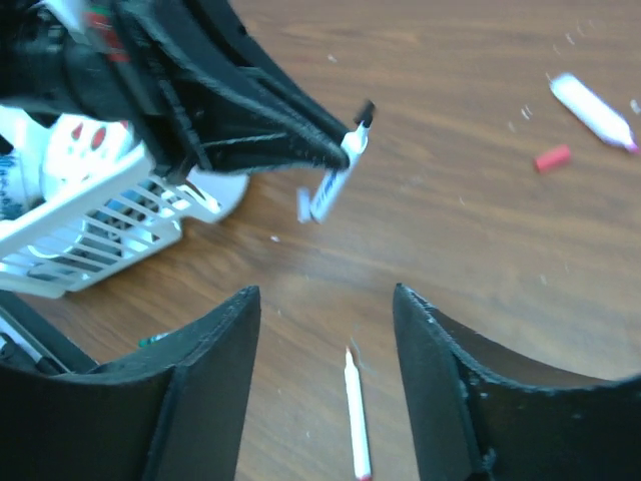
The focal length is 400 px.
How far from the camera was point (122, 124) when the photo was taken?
0.504 m

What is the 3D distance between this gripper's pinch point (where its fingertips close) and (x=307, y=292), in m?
0.268

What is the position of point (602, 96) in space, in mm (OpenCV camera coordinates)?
(271, -149, 385)

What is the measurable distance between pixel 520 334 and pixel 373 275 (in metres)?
0.142

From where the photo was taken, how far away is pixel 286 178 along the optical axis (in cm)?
48.6

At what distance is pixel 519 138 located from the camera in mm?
399

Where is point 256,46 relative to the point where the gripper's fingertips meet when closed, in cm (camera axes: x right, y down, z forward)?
(-3.4, -11.8, 4.7)

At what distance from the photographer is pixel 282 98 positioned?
200mm

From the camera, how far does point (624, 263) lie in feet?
1.060

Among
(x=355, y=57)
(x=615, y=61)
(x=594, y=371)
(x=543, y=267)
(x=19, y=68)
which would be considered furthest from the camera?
(x=355, y=57)

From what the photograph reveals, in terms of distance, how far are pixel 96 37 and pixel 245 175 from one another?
32.3 centimetres

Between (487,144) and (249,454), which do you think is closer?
(249,454)

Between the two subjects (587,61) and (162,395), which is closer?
(162,395)

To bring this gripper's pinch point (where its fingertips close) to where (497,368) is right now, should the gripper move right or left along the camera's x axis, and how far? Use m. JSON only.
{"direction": "right", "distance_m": 0.033}

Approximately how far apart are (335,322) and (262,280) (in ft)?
0.330

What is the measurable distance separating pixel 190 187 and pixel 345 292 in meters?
0.200

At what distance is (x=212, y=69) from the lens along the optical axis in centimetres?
17.4

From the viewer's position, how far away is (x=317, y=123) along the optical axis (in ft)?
0.681

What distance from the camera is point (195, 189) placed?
43.2 cm

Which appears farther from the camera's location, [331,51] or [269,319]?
[331,51]

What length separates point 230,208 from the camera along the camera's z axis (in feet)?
1.560

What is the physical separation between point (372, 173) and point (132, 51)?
1.021 ft

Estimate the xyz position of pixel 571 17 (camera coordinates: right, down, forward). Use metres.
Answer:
(0.271, -0.255, 0.434)

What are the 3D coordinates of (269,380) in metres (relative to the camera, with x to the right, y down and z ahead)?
(-0.058, 0.133, 0.391)

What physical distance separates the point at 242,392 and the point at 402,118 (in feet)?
1.335

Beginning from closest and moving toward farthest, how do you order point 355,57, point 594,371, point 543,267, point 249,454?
point 594,371, point 543,267, point 249,454, point 355,57

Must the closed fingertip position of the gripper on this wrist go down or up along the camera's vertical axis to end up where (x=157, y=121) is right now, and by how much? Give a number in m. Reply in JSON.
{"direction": "up", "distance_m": 0.082}
